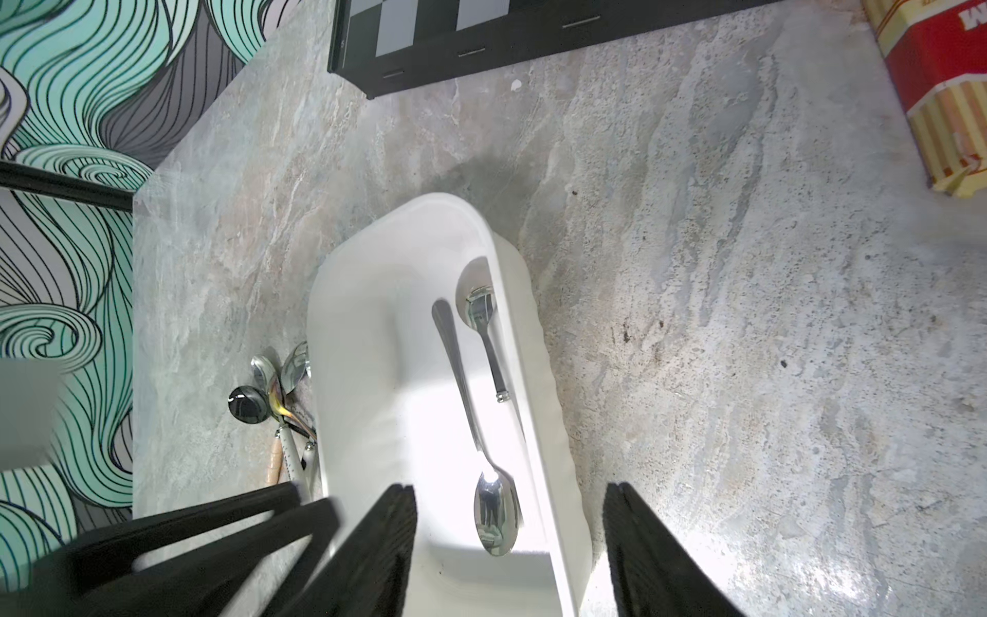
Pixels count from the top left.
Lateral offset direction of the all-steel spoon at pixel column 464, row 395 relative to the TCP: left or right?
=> Left.
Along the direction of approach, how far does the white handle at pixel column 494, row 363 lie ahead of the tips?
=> 5.1 inches.
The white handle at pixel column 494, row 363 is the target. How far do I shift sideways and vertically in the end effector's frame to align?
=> Left by 0.2 inches / down by 1.9 inches.
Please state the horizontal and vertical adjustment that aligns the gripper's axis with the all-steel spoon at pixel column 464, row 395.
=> Left by 1.0 inches / down by 2.9 inches.
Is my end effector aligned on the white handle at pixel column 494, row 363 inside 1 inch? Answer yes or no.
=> No.
